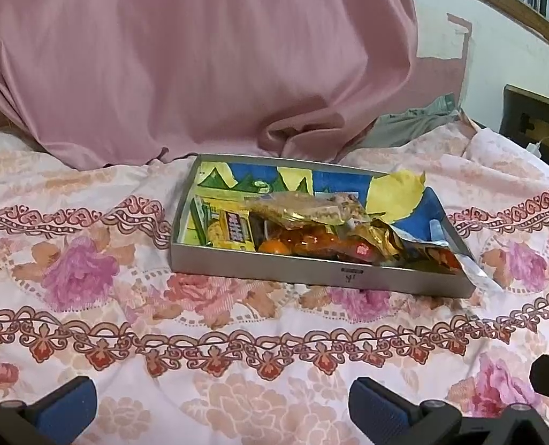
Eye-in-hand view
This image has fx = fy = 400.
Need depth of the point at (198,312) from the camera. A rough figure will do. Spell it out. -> three hundred forty-eight millimetres
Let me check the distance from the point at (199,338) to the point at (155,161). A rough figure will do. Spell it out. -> four hundred twenty-six millimetres
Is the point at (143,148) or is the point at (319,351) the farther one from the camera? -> the point at (143,148)
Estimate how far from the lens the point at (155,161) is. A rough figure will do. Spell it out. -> six hundred sixty-two millimetres
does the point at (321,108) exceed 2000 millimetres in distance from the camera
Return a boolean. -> false
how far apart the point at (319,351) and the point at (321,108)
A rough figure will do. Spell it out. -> five hundred forty-five millimetres
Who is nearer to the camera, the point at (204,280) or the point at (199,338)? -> the point at (199,338)
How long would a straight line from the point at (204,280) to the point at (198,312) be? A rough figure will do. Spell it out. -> fifty-three millimetres
